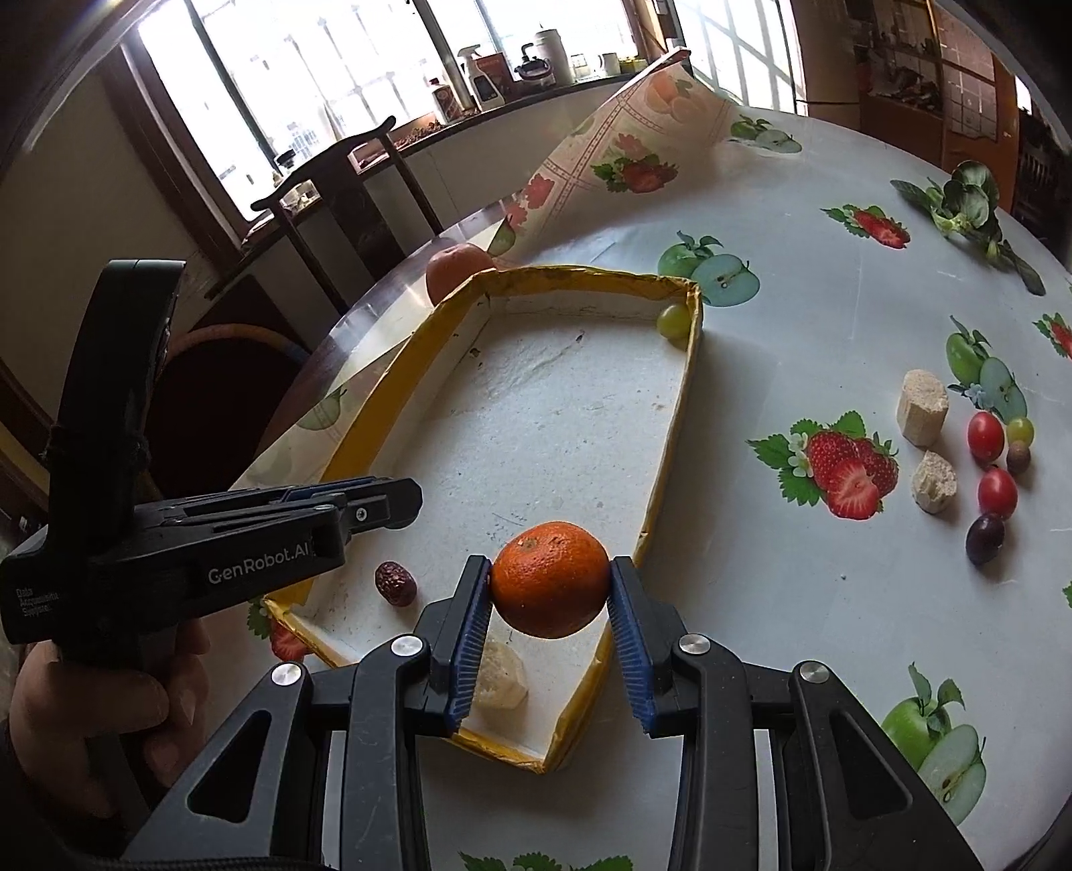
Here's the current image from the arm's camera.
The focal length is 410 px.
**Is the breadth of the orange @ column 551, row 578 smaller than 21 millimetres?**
No

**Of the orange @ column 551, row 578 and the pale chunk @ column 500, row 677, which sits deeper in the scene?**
The pale chunk

